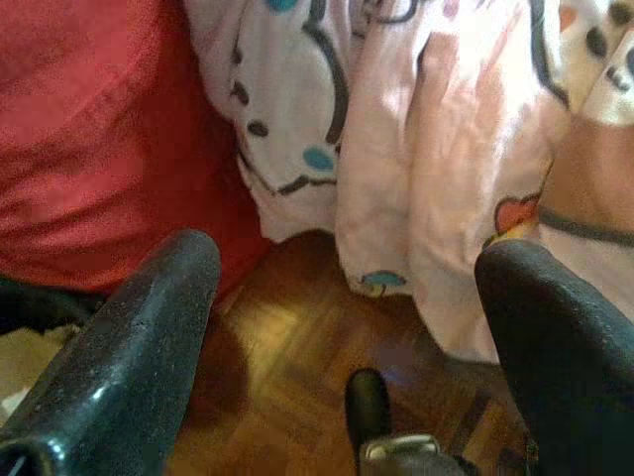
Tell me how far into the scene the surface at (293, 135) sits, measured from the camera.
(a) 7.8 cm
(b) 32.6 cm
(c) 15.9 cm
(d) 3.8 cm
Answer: b
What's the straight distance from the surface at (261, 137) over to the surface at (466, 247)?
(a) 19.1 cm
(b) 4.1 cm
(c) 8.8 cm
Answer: a
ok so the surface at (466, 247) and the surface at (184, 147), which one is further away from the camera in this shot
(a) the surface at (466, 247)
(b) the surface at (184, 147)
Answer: b
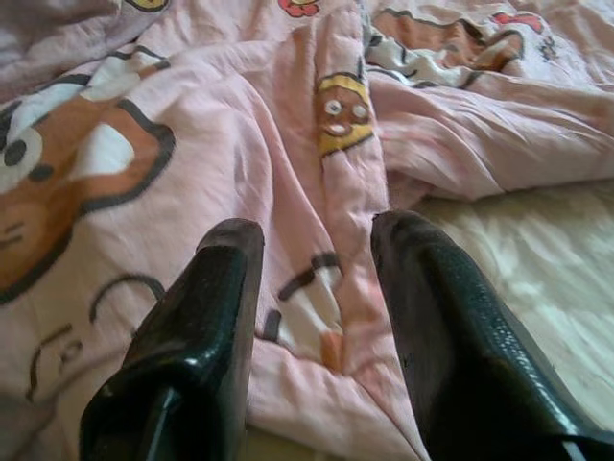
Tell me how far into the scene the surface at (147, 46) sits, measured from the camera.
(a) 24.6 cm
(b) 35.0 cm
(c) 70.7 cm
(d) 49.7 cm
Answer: b
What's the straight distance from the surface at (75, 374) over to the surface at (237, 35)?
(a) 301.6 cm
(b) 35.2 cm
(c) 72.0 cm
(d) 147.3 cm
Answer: b
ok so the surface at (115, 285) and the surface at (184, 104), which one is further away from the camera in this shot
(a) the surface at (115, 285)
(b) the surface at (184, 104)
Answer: b
